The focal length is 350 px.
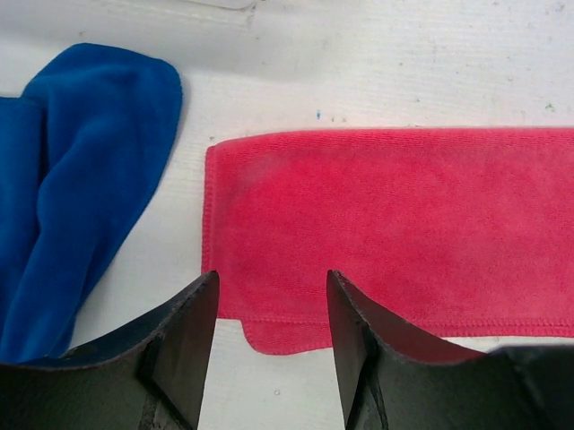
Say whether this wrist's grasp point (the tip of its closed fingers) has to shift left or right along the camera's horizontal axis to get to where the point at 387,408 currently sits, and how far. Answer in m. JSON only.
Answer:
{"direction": "right", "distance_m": 0.025}

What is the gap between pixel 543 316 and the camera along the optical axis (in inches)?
9.32

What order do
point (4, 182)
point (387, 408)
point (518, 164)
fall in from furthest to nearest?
1. point (518, 164)
2. point (4, 182)
3. point (387, 408)

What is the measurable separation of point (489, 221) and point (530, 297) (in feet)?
0.20

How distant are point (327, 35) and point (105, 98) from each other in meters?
0.16

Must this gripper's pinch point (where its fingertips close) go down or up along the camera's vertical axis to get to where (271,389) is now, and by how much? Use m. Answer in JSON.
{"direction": "down", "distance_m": 0.100}

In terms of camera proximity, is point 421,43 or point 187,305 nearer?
point 187,305

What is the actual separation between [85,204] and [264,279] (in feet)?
0.43

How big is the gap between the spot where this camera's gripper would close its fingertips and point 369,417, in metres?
0.08

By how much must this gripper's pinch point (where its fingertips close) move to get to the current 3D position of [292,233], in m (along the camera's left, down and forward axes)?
(-0.008, -0.014, 0.098)

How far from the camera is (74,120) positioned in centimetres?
22.5

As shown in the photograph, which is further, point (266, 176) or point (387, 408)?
point (266, 176)

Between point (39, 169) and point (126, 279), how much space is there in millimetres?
92

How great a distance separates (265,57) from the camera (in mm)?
247

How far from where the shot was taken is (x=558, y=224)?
23.4 cm

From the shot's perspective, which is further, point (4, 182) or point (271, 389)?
point (271, 389)

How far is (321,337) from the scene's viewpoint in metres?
0.25

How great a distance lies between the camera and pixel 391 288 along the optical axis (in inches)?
9.46

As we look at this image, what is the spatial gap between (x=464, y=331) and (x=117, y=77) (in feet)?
0.97

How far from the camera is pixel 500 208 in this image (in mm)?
237

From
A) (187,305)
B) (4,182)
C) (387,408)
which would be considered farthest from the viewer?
(4,182)

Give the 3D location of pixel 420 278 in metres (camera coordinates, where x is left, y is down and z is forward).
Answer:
(-0.087, 0.041, 0.239)

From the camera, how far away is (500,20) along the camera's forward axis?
23.9 centimetres

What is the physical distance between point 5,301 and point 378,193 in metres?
0.26

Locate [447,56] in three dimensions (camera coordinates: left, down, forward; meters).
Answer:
(-0.107, -0.112, 0.241)

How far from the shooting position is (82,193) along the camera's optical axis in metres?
0.23

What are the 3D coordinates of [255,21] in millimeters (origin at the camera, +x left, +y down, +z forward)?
(27, -140, 247)
